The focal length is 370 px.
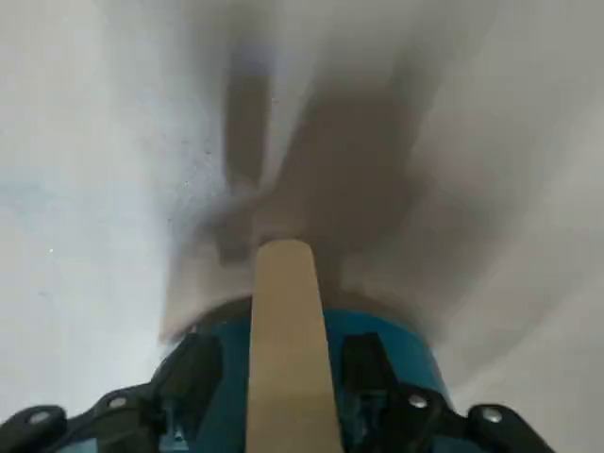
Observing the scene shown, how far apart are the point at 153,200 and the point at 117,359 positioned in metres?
0.160

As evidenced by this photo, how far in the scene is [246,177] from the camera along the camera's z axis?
0.181 m

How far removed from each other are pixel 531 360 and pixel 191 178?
1.039ft

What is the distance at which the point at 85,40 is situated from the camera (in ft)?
0.452

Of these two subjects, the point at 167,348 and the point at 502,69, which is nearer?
the point at 502,69

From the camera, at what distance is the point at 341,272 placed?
22.9 cm

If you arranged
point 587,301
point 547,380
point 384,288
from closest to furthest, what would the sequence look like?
1. point 384,288
2. point 587,301
3. point 547,380

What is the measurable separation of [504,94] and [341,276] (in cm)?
13.1

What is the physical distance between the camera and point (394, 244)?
216 mm

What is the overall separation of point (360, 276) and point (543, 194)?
4.41 inches

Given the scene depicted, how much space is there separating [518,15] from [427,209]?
0.312 feet

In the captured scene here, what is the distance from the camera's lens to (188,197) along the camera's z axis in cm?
18.7

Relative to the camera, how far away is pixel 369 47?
0.476ft

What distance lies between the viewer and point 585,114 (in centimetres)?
16.8

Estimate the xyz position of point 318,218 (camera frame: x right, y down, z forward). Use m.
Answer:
(0.007, -0.007, 0.200)

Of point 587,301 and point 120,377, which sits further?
point 120,377

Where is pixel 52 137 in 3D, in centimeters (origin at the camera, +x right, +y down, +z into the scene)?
(-11.3, -4.2, 16.2)

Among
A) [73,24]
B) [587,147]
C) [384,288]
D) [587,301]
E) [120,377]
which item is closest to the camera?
[73,24]

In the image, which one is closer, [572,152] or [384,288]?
[572,152]

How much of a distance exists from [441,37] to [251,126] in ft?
0.283

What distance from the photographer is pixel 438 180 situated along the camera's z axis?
18.8 cm

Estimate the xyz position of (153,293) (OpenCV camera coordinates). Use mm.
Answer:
(-97, 40, 232)

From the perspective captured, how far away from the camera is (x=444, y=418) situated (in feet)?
0.301
